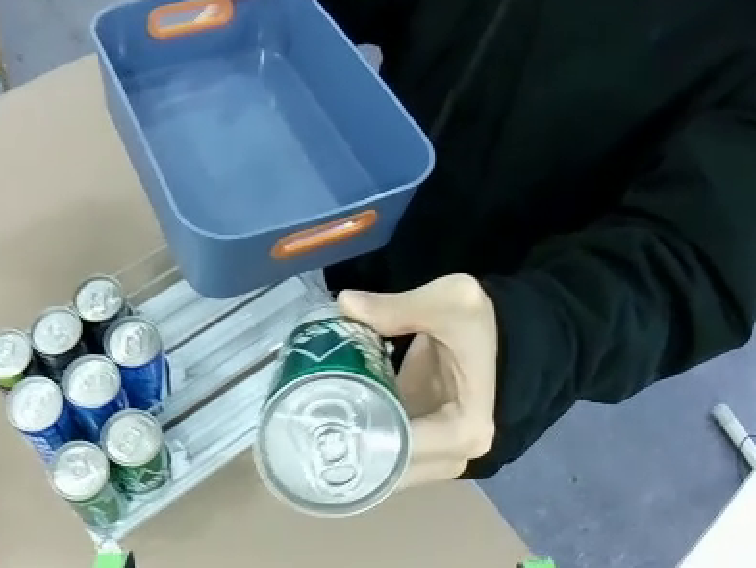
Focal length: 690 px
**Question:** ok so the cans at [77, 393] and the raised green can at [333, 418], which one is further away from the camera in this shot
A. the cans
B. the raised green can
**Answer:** A.

